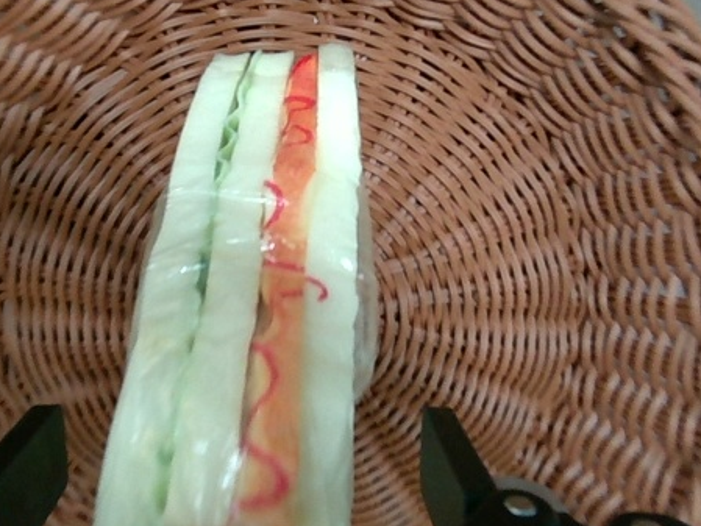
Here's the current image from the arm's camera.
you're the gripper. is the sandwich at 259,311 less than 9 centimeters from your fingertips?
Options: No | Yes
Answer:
Yes
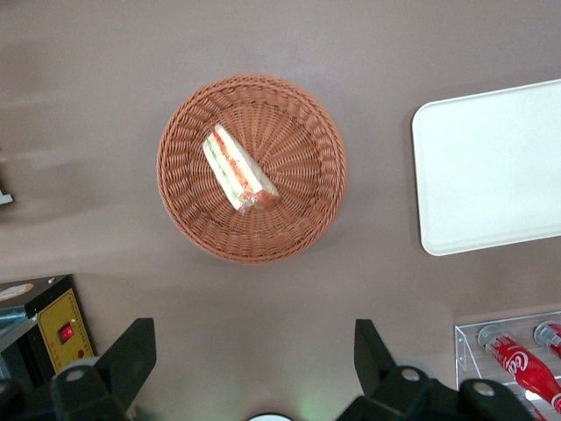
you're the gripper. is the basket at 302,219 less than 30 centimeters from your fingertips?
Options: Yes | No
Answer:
No
